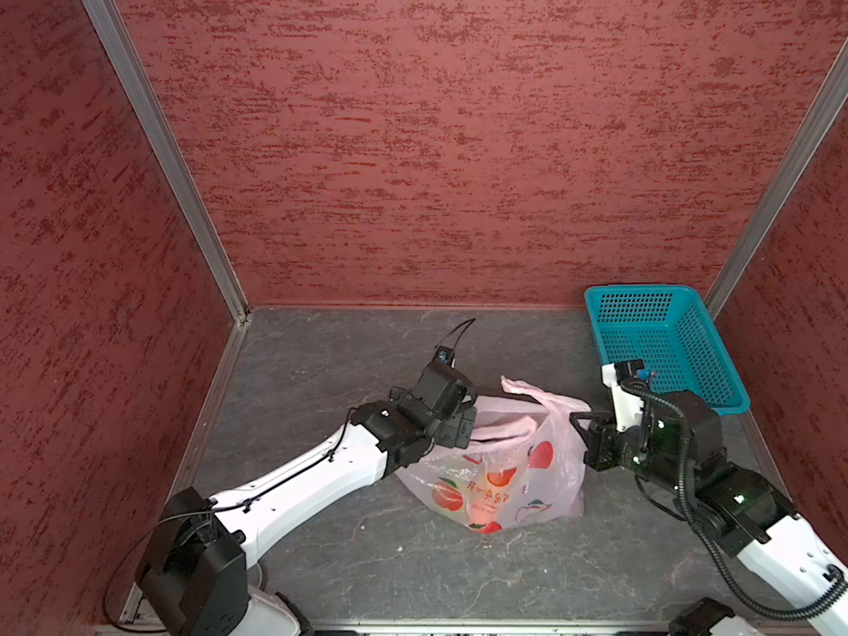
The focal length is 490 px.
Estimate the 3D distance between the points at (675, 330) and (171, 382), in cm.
111.8
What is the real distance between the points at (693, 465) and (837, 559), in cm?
14.7
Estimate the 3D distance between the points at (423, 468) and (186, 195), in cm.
73.0
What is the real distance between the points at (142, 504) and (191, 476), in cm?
9.7
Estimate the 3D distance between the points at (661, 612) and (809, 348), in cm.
56.6
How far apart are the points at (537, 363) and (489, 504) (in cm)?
41.3
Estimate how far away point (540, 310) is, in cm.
126.2
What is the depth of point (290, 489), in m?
0.482
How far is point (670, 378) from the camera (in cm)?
111.2
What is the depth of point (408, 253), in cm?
113.5
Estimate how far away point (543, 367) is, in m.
1.143
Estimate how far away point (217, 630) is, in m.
0.452
